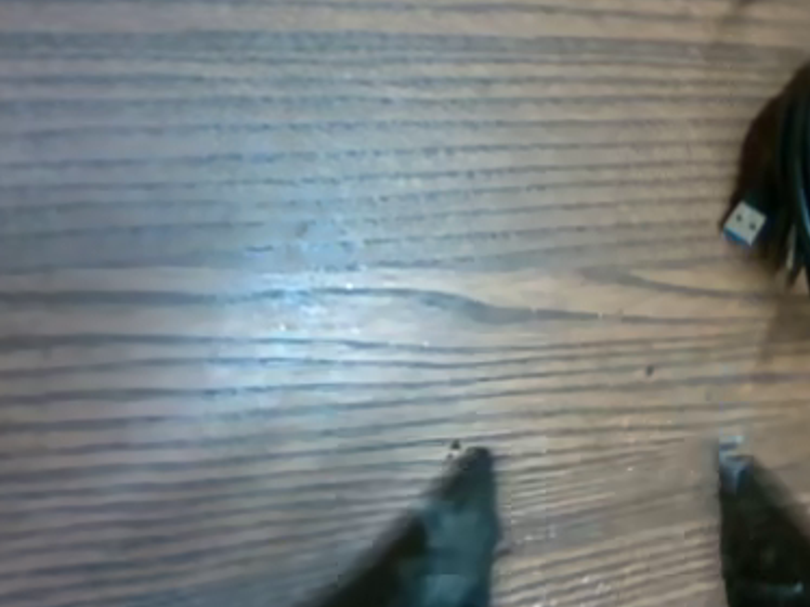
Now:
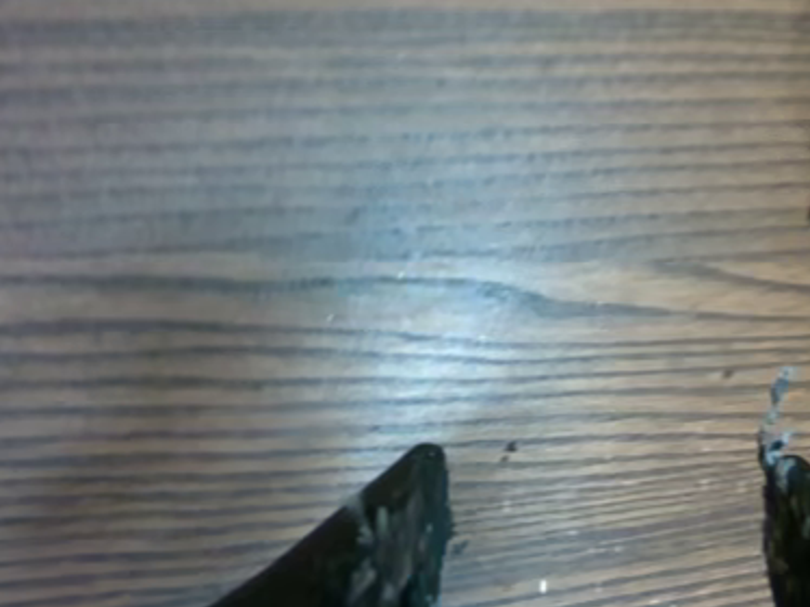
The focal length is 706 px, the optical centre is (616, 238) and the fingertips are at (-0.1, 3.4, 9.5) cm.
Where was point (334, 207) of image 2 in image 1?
[284, 220]
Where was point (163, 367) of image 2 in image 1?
[117, 380]
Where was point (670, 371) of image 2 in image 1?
[598, 370]
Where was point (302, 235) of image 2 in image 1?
[253, 248]
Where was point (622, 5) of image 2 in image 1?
[553, 31]
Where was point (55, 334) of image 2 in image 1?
[2, 351]
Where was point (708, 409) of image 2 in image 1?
[631, 404]
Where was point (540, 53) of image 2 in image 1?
[478, 74]
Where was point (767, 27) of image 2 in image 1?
[682, 54]
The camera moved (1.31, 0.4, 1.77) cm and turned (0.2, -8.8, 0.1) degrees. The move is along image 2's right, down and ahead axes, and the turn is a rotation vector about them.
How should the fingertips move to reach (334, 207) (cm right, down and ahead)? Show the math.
In image 1: (284, 220)
Lens distortion: small
With the camera's turn undone = (284, 220) rotated by (-0.2, 8.8, -0.1) degrees = (408, 224)
Parallax in x = 408 − 334 = 74 px
Pixels from centre = 408 − 616 = -208 px
Depth = (focal length × move right − pixels from centre × move ahead) / parallax = (706 × 1.31 − (-208) × 1.77) / 74 = (924.86 − (-368.16)) / 74 = 1293.02 / 74 = 17.5 cm
Right of the camera = (x − centre x) × depth / focal length = (334 − 616) × 17.5 / 706 = -7.0 cm
Down from the camera = (y − centre y) × depth / focal length = (207 − 238) × 17.5 / 706 = -0.8 cm
From the fingertips = (right, down, depth) − fingertips = (-7.0, -0.8, 17.5) − (-0.1, 3.4, 9.5) = (-6.9, -4.2, 8.0) cm
If I closed now, would that point be between the fingertips? no
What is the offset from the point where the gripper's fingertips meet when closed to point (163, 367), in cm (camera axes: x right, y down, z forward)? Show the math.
In image 1: (117, 380)
Lens distortion: small
With the camera's turn undone = (117, 380) rotated by (-0.2, 8.8, -0.1) degrees = (265, 371)
Parallax in x = 265 − 163 = 102 px
Pixels from centre = 265 − 616 = -351 px
Depth = (focal length × move right − pixels from centre × move ahead) / parallax = (706 × 1.31 − (-351) × 1.77) / 102 = (924.86 − (-621.27)) / 102 = 1546.13 / 102 = 15.2 cm
Right of the camera = (x − centre x) × depth / focal length = (163 − 616) × 15.2 / 706 = -9.8 cm
Down from the camera = (y − centre y) × depth / focal length = (367 − 238) × 15.2 / 706 = 2.8 cm
From the fingertips = (right, down, depth) − fingertips = (-9.8, 2.8, 15.2) − (-0.1, 3.4, 9.5) = (-9.7, -0.6, 5.7) cm
If I closed now, would that point be between the fingertips? no
